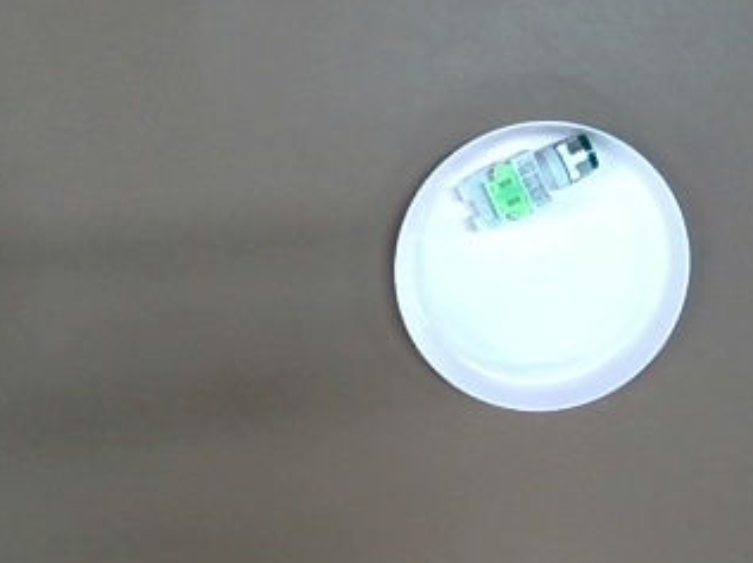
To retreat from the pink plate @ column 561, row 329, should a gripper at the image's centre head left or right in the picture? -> Left.
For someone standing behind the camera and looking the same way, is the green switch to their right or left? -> Right.
